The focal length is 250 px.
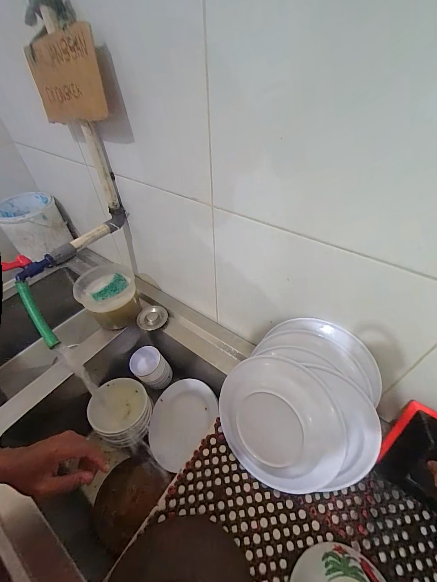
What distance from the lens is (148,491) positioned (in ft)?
2.121

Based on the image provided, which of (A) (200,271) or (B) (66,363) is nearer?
(B) (66,363)

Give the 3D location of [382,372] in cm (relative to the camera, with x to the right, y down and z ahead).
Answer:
(29.0, 14.4, 44.7)

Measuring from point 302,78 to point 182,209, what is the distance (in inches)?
12.98

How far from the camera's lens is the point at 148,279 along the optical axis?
837 mm

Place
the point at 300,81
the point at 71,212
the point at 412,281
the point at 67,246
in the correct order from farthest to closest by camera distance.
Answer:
the point at 71,212, the point at 67,246, the point at 412,281, the point at 300,81

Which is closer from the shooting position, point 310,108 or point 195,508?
point 310,108

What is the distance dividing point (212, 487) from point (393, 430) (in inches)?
13.40

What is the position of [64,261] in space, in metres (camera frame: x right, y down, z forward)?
(-0.541, -0.104, 0.887)

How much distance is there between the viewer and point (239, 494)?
17.78 inches

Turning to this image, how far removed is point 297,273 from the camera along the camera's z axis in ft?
1.430

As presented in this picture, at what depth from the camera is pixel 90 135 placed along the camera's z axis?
0.513m

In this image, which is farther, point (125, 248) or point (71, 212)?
point (71, 212)

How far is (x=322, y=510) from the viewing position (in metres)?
0.433

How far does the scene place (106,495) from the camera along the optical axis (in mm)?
640

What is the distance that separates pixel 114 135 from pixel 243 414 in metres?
0.585

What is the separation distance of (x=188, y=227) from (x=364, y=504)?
24.32 inches

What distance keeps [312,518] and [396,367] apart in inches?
11.45

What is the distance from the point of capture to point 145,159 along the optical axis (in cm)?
48.6

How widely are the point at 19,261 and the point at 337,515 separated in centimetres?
75.9

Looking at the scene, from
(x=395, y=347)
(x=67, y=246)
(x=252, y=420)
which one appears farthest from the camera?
(x=67, y=246)

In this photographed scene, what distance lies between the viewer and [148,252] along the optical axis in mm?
718

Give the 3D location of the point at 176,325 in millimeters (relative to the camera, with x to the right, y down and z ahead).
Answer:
(-118, 96, 704)
